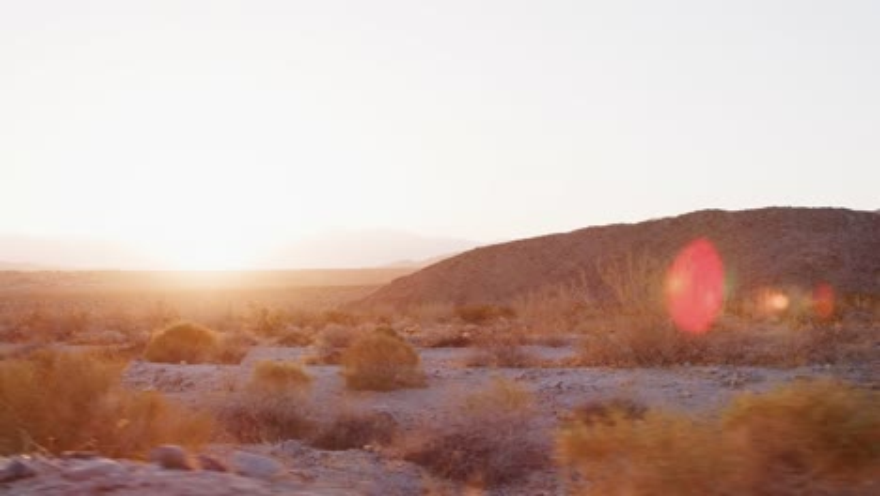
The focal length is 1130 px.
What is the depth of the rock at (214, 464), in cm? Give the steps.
Edge pixels: (199, 463), (228, 467)
Actual size ≈ 26.4 cm
Size in the image = √((228 − 199)² + (467 − 463)²) = 29 px
Depth = focal length × actual size ÷ size in the image = 1130 × 26.4 ÷ 29 = 1028.7 cm
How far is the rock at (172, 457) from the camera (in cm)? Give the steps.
Edge pixels: (150, 456), (191, 458)
Actual size ≈ 36.5 cm
Size in the image = √((191 − 150)² + (458 − 456)²) = 41 px
Depth = focal length × actual size ÷ size in the image = 1130 × 36.5 ÷ 41 = 1006.0 cm
